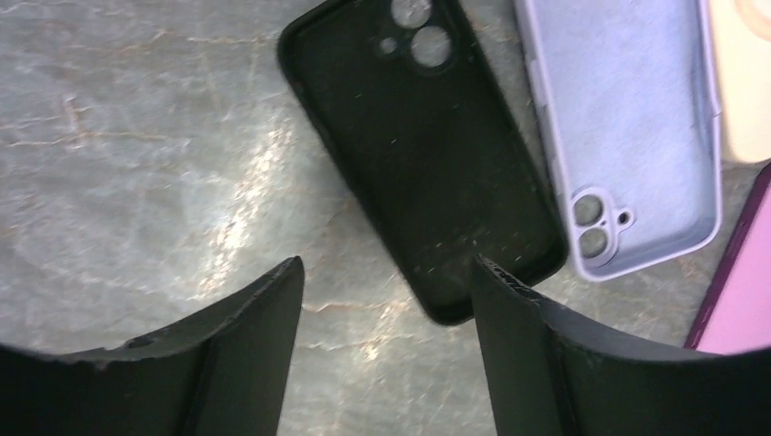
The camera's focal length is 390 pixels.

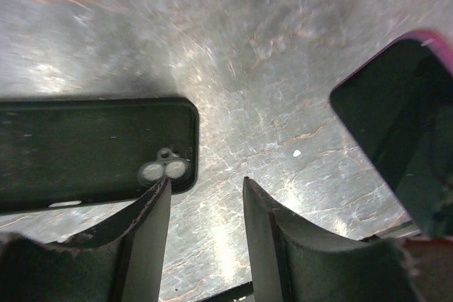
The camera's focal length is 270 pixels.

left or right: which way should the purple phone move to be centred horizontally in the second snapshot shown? left
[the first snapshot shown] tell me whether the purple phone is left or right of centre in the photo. right
